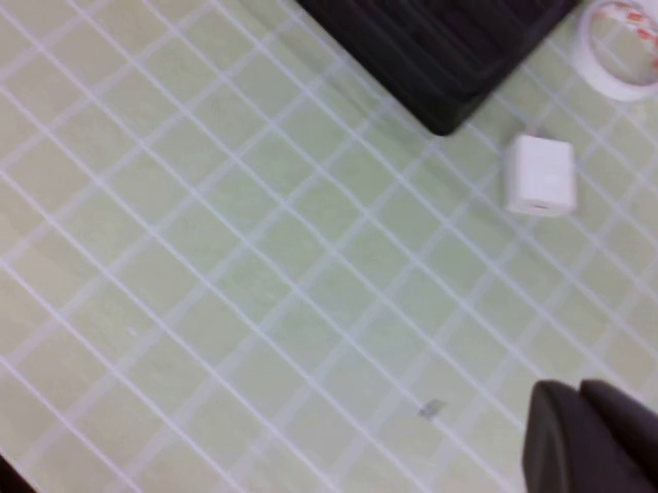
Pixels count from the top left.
the charger near (540, 175) depth (from camera): 475 mm
the spot at pixel (621, 163) z distance from camera: 533 mm
the spot at pixel (341, 386) camera range: 423 mm
the spot at pixel (315, 451) z-depth: 407 mm
